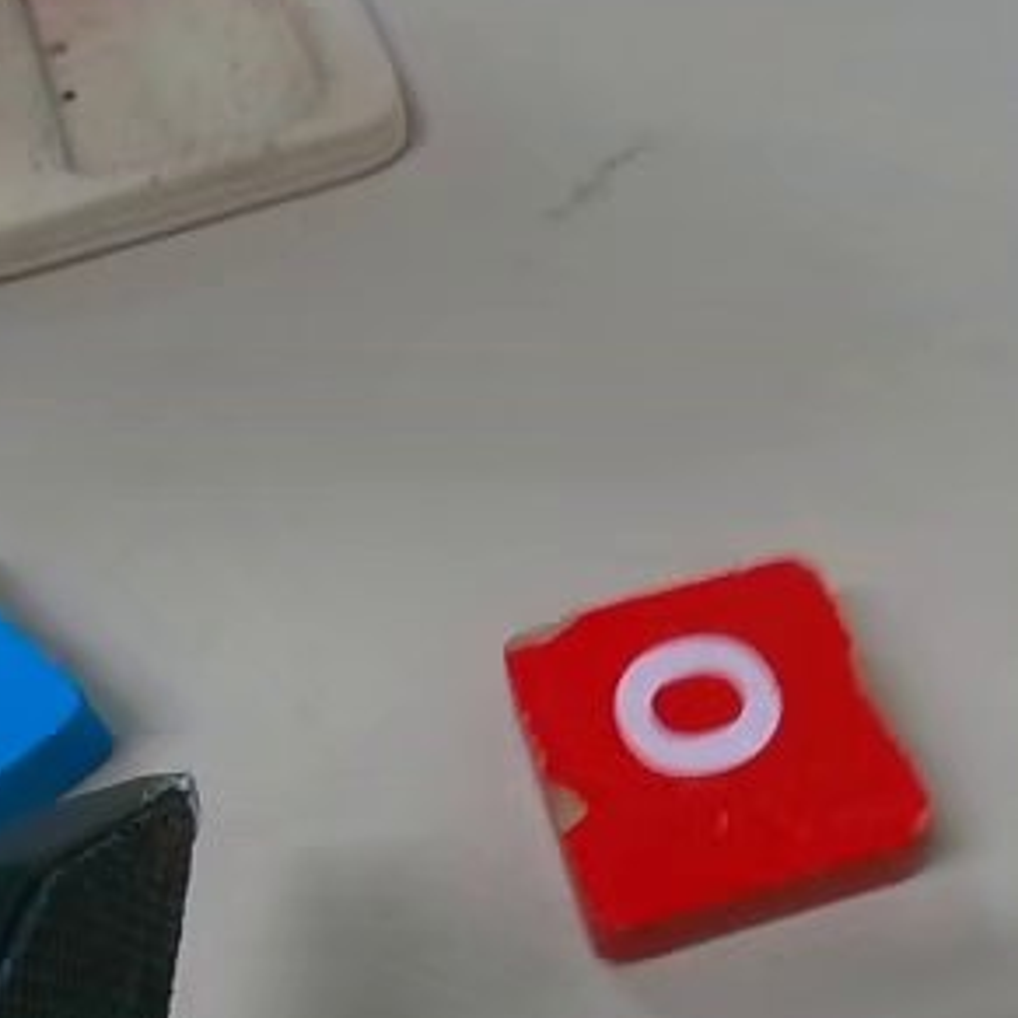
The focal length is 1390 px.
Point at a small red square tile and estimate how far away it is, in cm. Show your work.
Pixel: (725, 774)
Edge pixels: (670, 588), (775, 911)
Apparent size = √((775 - 670)² + (911 - 588)²) = 340 px
True size ≈ 3.1 cm
Distance = focal length × true size / apparent size = 1390 × 3.1 / 340 = 12.7 cm
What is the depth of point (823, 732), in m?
0.120
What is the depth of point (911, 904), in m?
0.119
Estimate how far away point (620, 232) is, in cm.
16.4
